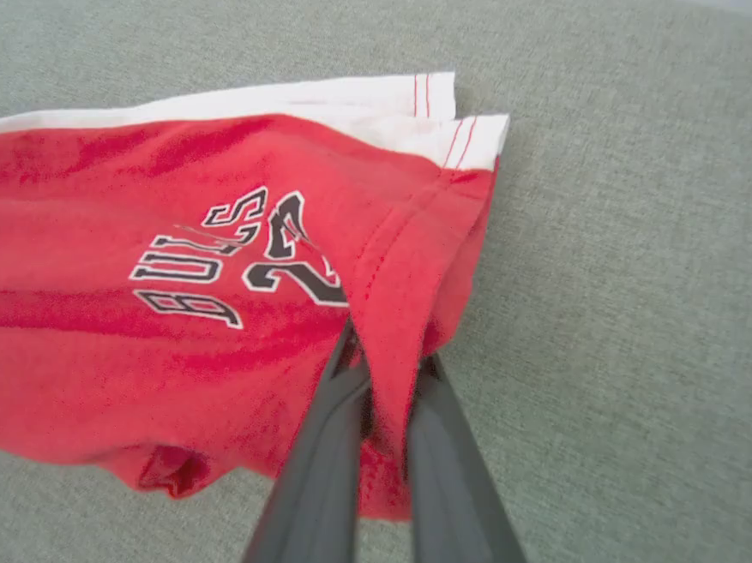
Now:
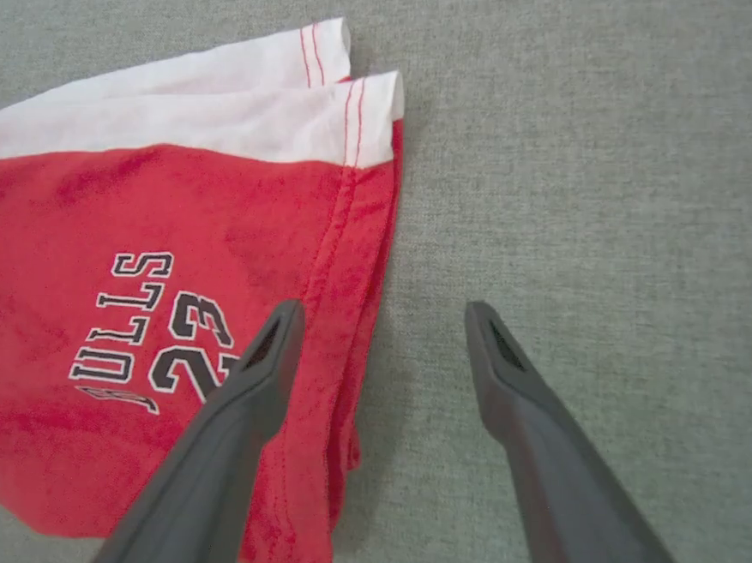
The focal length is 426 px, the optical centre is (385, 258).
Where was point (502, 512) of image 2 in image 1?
out of view
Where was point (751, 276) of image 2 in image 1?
out of view
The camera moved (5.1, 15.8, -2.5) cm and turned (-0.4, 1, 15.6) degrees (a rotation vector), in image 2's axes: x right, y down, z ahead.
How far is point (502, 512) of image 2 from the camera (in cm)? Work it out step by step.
Match in image 1: out of view, so can't triangulate
Estimated depth ≈ 11.9 cm
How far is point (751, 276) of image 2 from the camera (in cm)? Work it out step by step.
Match in image 1: out of view, so can't triangulate
Estimated depth ≈ 11.6 cm
